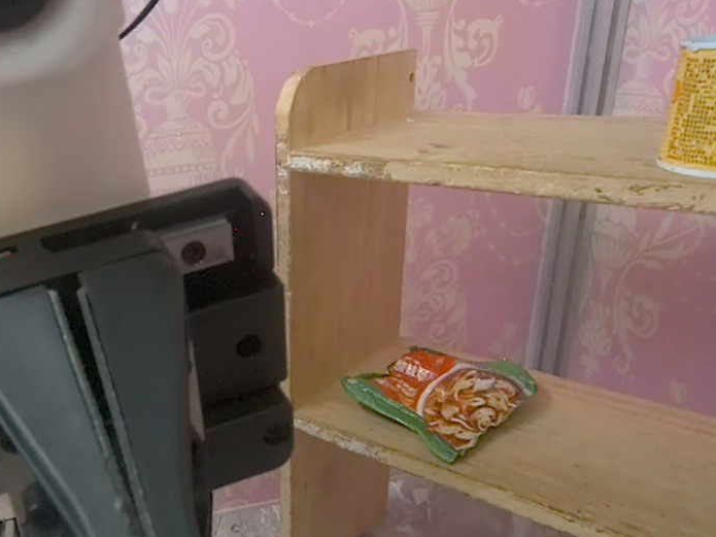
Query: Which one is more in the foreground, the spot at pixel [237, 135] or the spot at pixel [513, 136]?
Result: the spot at pixel [513, 136]
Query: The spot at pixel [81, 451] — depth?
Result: 105 millimetres
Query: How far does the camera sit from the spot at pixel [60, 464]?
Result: 103 millimetres
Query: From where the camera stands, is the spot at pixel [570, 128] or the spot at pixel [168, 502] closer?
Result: the spot at pixel [168, 502]
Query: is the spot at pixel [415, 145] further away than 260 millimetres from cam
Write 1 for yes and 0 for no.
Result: 1
